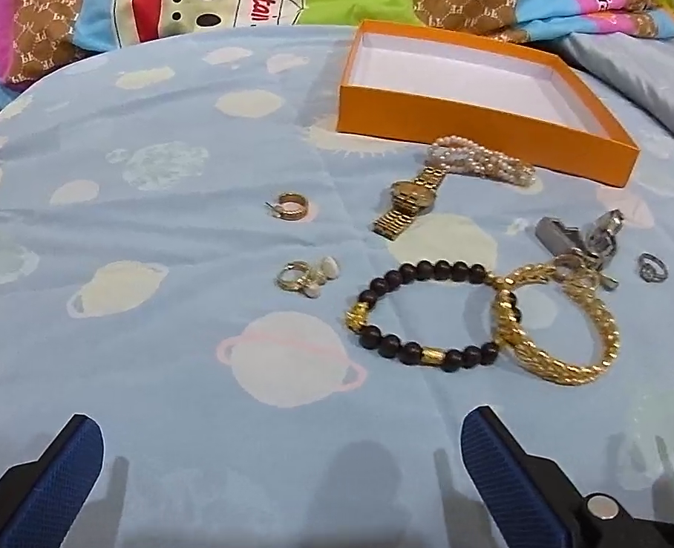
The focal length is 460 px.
Camera-to-bed seen at (145,364) range?
Answer: Around 15.2cm.
nearer the camera? pixel (196,156) or pixel (394,485)
Answer: pixel (394,485)
Compute the norm of the vector from the orange box seen at (482,127) to pixel (177,312).
Answer: ~20.1cm
Give the depth of the orange box seen at (482,127) relative to the camera.
Answer: The orange box seen at (482,127) sits about 25.5cm away.
Could you work out the distance between the bed seen at (145,364) and pixel (196,156)?
Answer: Around 14.2cm, point to point.
Along the viewing direction, how far away is pixel (541,365)?
Answer: It's 15.9cm away.
What's the distance from my viewpoint to pixel (119,66)?
Answer: It's 36.4cm away.
